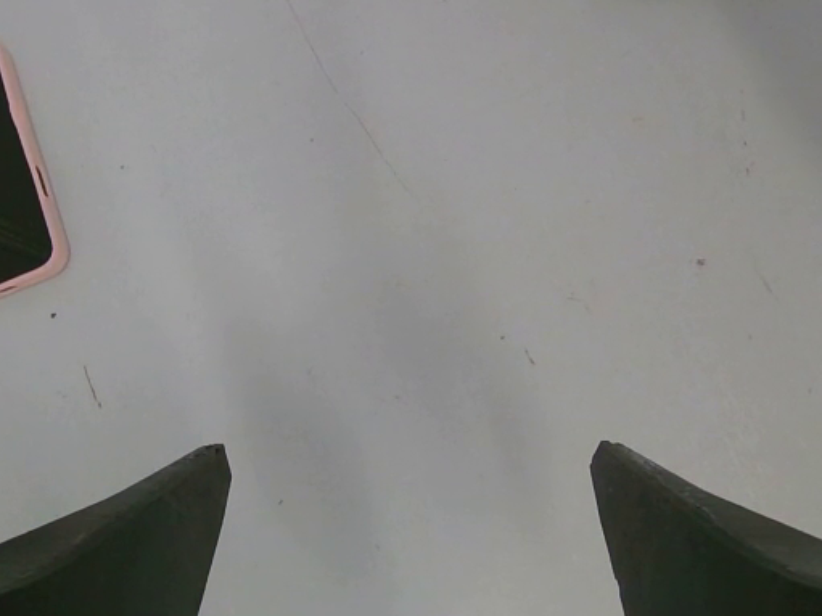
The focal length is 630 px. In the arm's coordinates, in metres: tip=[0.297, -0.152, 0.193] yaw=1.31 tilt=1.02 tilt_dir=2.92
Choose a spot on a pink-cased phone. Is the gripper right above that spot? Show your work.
Pink-cased phone: at (16, 100)
Where the gripper would land: (436, 455)
Gap right in the image ≈ -0.242 m
Gap up in the image ≈ 0.205 m
Image right, in the arm's axes = (cos(yaw), sin(yaw)) = (cos(1.31), sin(1.31)) = (0.258, 0.966)
Image up, in the arm's axes = (-sin(yaw), cos(yaw)) = (-0.966, 0.258)
Move = gap right × image right + gap up × image up = -0.242 × (0.258, 0.966) + 0.205 × (-0.966, 0.258) = (-0.260, -0.181) m
New position = tip + move = (0.297, -0.152) + (-0.260, -0.181) = (0.037, -0.333) m
Length of the move = √((-0.260)² + (-0.181)²) = 0.317 m
Lined up (within 0.02 m)? 0.317 ≥ 0.02, so no
